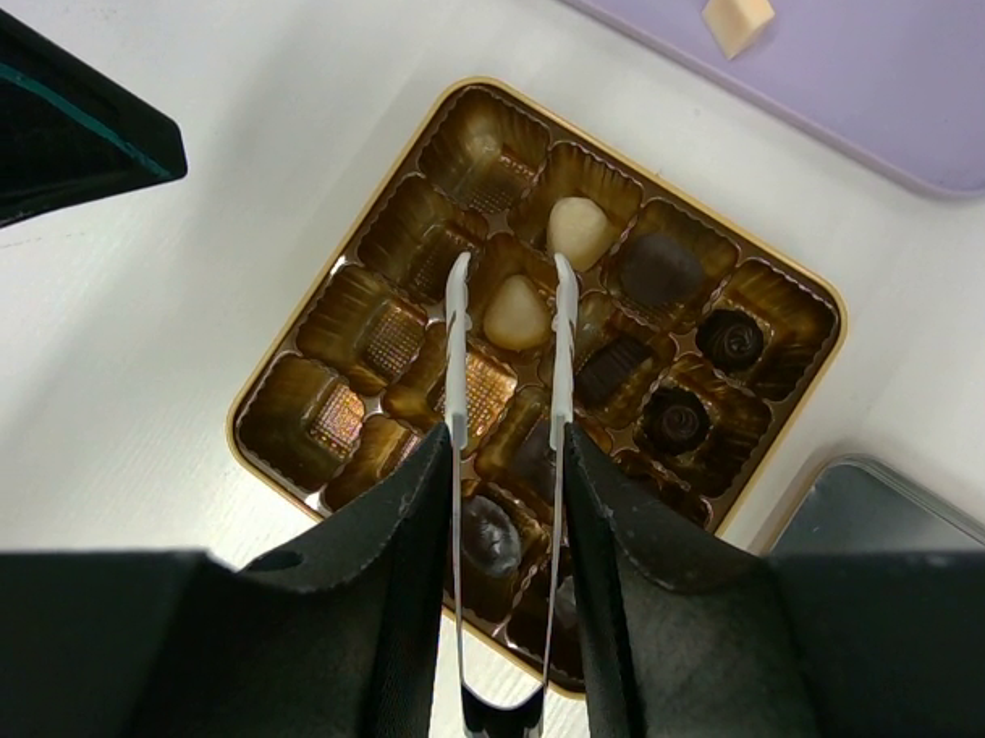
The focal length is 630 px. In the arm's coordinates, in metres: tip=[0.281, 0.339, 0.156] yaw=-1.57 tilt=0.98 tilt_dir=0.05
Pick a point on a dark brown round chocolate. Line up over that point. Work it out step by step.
Dark brown round chocolate: at (490, 539)
Where the gripper would land: (528, 432)
Offset right in the picture ≈ -0.015 m
Offset up in the picture ≈ -0.042 m
Picture right, in the arm's axes = (cos(yaw), sin(yaw)) = (cos(-1.57), sin(-1.57)) = (0.001, -1.000)
Picture up, in the arm's axes = (-sin(yaw), cos(yaw)) = (1.000, 0.001)
Move = offset right × picture right + offset up × picture up = -0.015 × (0.001, -1.000) + (-0.042) × (1.000, 0.001) = (-0.042, 0.015) m
Target = tip + move = (0.281, 0.339) + (-0.042, 0.015) = (0.239, 0.354) m
Distance to move = √((-0.042)² + 0.015²) = 0.045 m
Lined up to begin with (within 0.02 m)? 0.045 ≥ 0.02, so no
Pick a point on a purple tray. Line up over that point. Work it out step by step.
Purple tray: at (900, 62)
Where the gripper would land: (528, 432)
Offset right in the picture ≈ 0.172 m
Offset up in the picture ≈ 0.169 m
Picture right, in the arm's axes = (cos(yaw), sin(yaw)) = (cos(-1.57), sin(-1.57)) = (0.001, -1.000)
Picture up, in the arm's axes = (-sin(yaw), cos(yaw)) = (1.000, 0.001)
Move = offset right × picture right + offset up × picture up = 0.172 × (0.001, -1.000) + 0.169 × (1.000, 0.001) = (0.169, -0.172) m
Target = tip + move = (0.281, 0.339) + (0.169, -0.172) = (0.450, 0.167) m
Distance to move = √(0.169² + (-0.172)²) = 0.241 m
Lined up to begin with (within 0.02 m)? 0.241 ≥ 0.02, so no
